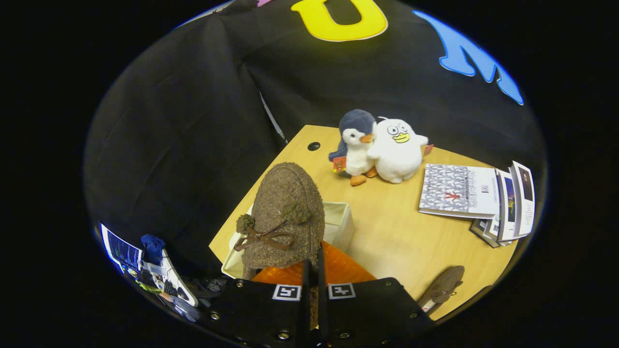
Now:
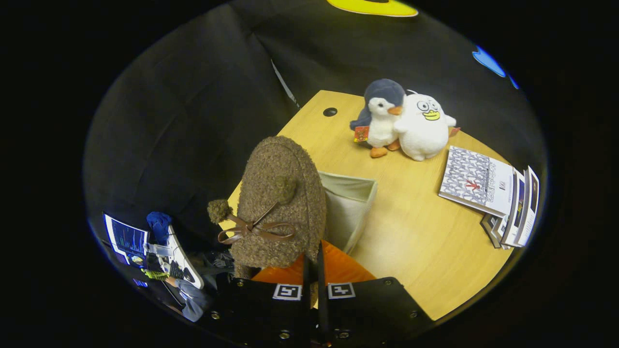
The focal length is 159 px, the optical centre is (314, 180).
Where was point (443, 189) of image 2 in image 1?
[422, 205]
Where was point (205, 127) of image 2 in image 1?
[199, 158]
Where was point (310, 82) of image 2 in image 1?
[296, 117]
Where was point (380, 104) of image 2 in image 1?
[352, 135]
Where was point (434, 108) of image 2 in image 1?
[404, 131]
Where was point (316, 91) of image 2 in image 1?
[302, 126]
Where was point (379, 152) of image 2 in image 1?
[358, 179]
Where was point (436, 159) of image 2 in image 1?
[413, 179]
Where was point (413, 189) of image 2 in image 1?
[393, 209]
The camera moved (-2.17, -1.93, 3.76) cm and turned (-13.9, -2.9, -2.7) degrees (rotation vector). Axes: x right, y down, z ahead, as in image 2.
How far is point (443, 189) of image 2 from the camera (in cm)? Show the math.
Match in image 1: (422, 205)
Lens distortion: too large to triangulate
Depth: about 28.9 cm
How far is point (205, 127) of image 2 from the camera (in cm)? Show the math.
Match in image 1: (199, 158)
Lens distortion: too large to triangulate
Depth: about 64.4 cm
